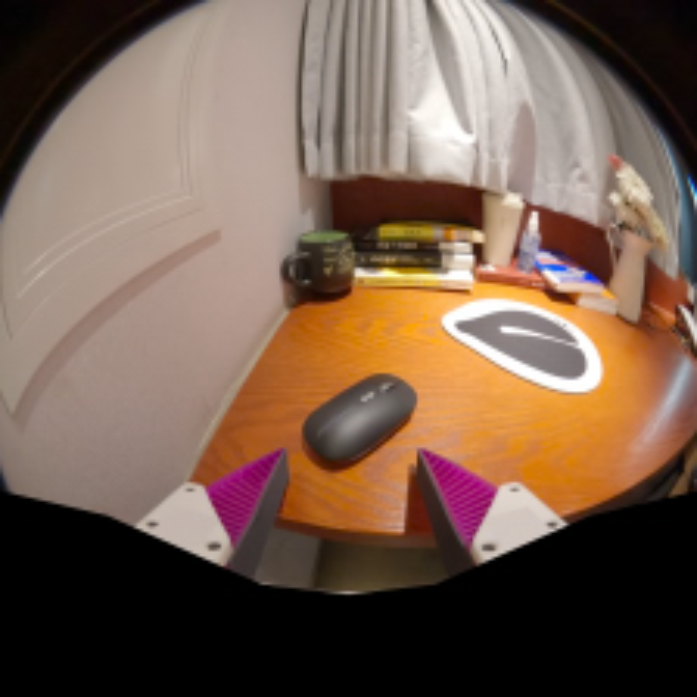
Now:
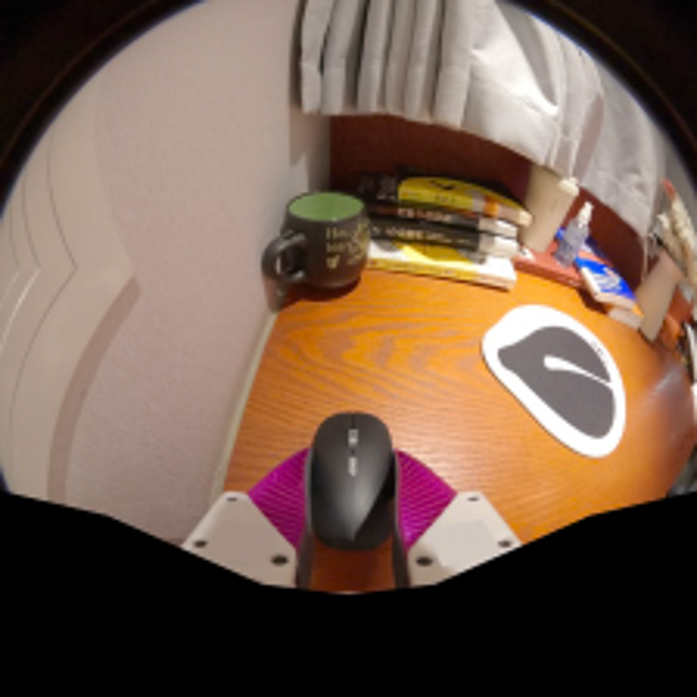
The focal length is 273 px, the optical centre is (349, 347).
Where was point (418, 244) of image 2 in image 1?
[394, 266]
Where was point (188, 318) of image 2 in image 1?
[237, 271]
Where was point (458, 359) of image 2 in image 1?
[422, 329]
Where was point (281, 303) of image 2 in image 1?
[293, 304]
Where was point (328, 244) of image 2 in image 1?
[324, 257]
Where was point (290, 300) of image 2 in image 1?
[300, 303]
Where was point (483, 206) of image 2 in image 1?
[443, 234]
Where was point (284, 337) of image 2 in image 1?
[294, 322]
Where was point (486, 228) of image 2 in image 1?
[445, 248]
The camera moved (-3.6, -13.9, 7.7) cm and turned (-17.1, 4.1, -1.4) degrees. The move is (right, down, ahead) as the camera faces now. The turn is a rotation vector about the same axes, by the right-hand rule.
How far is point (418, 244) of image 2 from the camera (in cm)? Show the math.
In image 1: (394, 266)
Lens distortion: too large to triangulate
Estimated depth ≈ 33.8 cm
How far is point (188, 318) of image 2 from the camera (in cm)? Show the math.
In image 1: (237, 271)
Lens distortion: too large to triangulate
Estimated depth ≈ 14.1 cm
